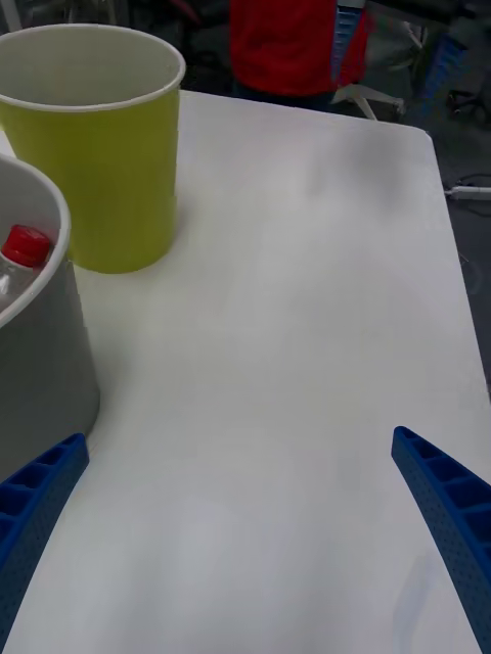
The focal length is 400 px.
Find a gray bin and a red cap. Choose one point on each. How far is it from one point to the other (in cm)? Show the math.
Gray bin: at (48, 382), depth ≈ 28.9 cm
Red cap: at (20, 243), depth ≈ 30.8 cm
Gap across the image ≈ 10.9 cm
Depth gap = 30.8 - 28.9 = 1.9 cm
Straight-line distance = sqrt(gap across the image^2 + depth gap^2) = sqrt(10.9^2 + 1.9^2) = 11.1 cm
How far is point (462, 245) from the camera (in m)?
1.911
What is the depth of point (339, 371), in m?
0.471
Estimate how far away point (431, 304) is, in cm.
54.4
